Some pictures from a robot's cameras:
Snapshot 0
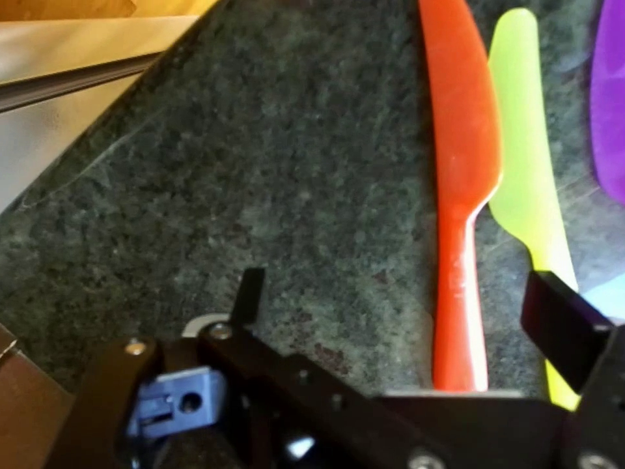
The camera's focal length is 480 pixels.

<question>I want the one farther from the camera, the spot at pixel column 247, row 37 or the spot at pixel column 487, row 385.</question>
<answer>Of the spot at pixel column 247, row 37 and the spot at pixel column 487, row 385, the more remote from the camera is the spot at pixel column 487, row 385.</answer>
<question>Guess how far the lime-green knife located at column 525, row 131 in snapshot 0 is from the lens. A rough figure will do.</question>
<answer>The distance between the lens and the lime-green knife located at column 525, row 131 in snapshot 0 is 165 mm.</answer>
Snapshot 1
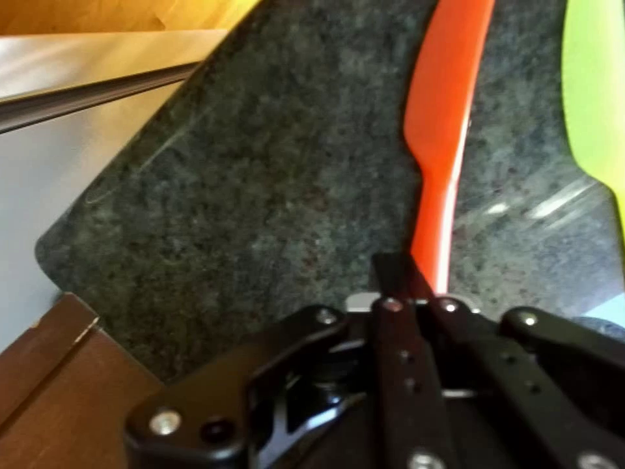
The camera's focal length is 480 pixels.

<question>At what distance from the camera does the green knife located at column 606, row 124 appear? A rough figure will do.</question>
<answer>From the lens, the green knife located at column 606, row 124 is about 173 mm away.</answer>
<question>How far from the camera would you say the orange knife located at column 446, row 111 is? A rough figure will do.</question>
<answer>The range from the camera to the orange knife located at column 446, row 111 is 175 mm.</answer>
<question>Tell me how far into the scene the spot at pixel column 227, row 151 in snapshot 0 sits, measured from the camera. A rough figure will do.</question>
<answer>The spot at pixel column 227, row 151 in snapshot 0 has a depth from the camera of 180 mm.</answer>
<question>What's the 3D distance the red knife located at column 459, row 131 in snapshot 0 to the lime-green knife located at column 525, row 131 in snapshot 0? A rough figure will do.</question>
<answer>The estimated distance from the lime-green knife located at column 525, row 131 in snapshot 0 to the red knife located at column 459, row 131 in snapshot 0 is 22 mm.</answer>
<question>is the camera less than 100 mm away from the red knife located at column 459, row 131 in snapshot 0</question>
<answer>no</answer>
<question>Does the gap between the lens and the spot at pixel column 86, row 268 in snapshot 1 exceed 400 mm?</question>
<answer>no</answer>
